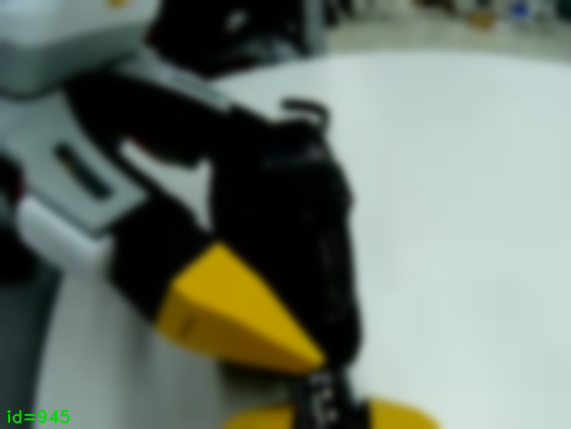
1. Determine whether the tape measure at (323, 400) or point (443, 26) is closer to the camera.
tape measure at (323, 400)
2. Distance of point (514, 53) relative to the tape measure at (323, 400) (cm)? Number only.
336.8
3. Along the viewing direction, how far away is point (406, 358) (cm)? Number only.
12.2
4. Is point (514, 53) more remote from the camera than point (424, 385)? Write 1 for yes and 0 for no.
1
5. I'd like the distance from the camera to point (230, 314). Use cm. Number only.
7.9
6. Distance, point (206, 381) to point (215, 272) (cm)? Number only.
8.4
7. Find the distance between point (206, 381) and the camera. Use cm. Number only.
13.5
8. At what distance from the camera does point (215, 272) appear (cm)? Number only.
8.4
